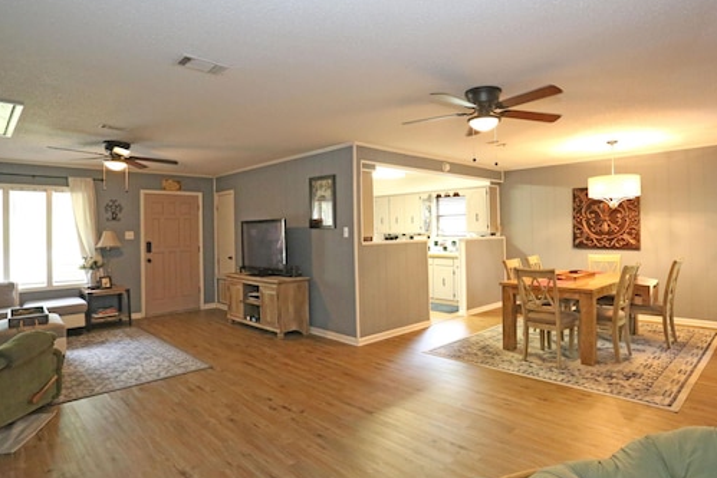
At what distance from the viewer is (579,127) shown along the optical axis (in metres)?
4.34

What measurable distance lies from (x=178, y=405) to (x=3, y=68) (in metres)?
2.67

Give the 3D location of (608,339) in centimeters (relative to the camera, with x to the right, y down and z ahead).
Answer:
(305, 122, 501)

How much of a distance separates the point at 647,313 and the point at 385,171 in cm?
370

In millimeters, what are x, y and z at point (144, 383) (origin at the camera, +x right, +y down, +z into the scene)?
(-1960, 1333, 4064)

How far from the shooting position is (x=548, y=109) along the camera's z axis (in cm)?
374

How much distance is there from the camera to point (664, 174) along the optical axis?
5.67 metres

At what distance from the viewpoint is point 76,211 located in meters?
6.65

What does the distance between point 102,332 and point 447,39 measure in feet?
20.3

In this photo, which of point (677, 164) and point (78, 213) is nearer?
point (677, 164)

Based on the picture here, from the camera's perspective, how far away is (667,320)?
4679 mm

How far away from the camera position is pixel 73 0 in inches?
79.0

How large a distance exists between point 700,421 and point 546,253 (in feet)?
14.1

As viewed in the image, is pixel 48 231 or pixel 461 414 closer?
pixel 461 414

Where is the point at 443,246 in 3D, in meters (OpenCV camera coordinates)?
(1.66, 0.13, 8.10)

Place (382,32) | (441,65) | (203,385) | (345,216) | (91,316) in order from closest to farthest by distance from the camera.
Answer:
(382,32) → (441,65) → (203,385) → (345,216) → (91,316)

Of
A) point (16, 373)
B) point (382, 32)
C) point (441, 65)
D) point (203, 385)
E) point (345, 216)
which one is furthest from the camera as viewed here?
point (345, 216)

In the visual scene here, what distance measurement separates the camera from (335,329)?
5486 millimetres

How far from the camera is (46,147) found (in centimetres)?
528

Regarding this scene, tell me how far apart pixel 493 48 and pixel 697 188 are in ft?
15.7

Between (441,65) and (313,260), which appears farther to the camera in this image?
(313,260)

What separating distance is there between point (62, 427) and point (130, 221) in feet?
15.0

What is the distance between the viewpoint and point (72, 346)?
5502 millimetres
